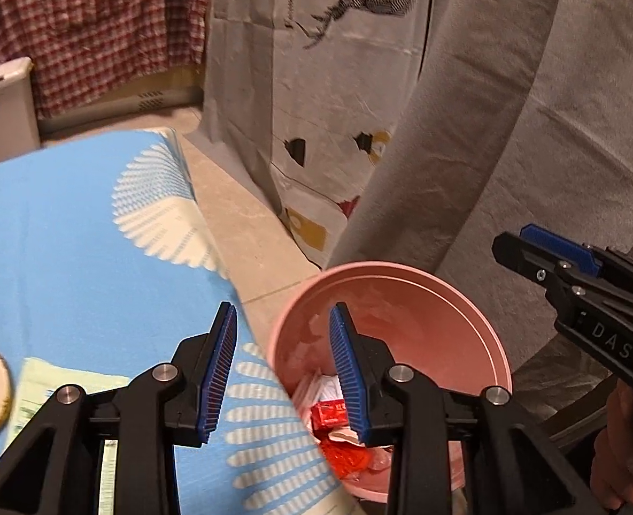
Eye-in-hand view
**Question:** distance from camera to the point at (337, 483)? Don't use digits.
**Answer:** Seven inches

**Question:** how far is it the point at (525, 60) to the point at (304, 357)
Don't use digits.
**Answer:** Seventeen inches

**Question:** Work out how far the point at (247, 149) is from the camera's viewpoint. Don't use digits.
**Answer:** Thirty-three inches

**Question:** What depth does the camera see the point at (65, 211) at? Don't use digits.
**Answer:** Eleven inches

